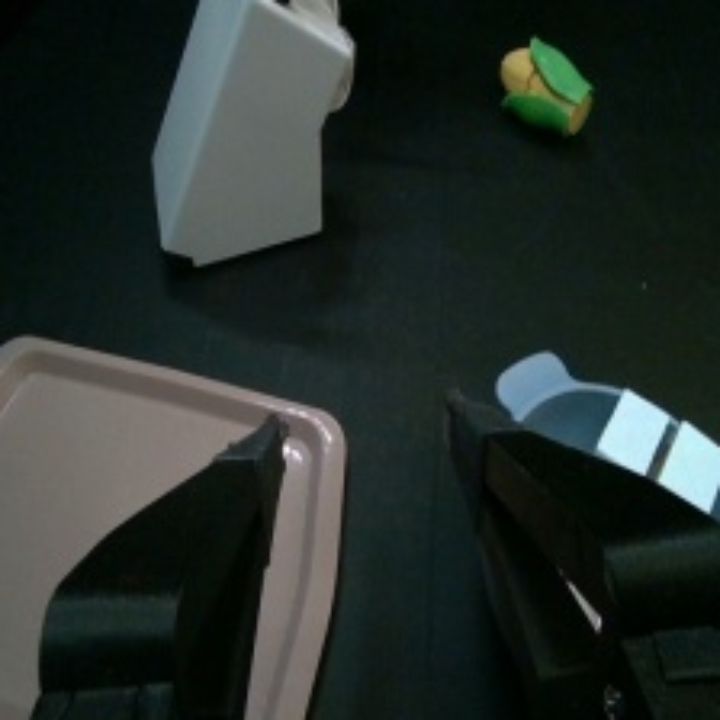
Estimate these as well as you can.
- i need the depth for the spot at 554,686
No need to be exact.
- 4 in
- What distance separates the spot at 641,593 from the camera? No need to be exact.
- 3 in
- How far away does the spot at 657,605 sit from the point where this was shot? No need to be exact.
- 3 in
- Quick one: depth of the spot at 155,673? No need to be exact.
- 3 in
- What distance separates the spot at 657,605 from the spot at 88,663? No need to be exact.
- 3 in
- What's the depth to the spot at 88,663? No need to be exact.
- 3 in
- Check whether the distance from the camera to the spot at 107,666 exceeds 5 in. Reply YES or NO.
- NO
